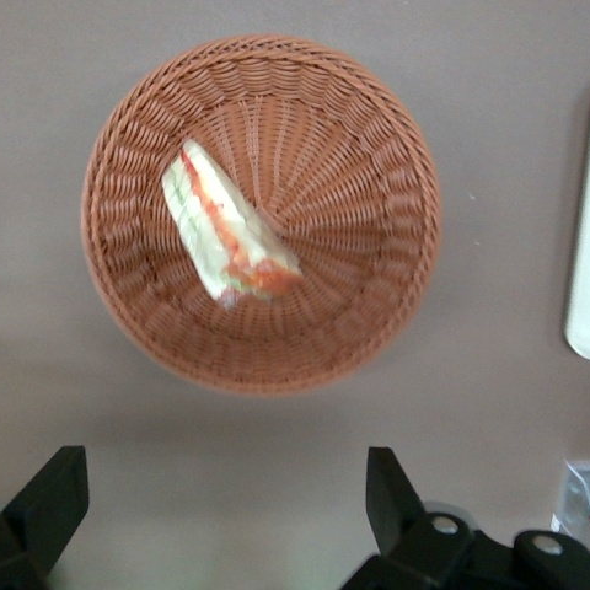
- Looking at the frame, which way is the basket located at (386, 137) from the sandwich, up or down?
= up
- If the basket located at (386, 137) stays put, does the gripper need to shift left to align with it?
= no
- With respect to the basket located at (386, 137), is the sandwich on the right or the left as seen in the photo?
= left
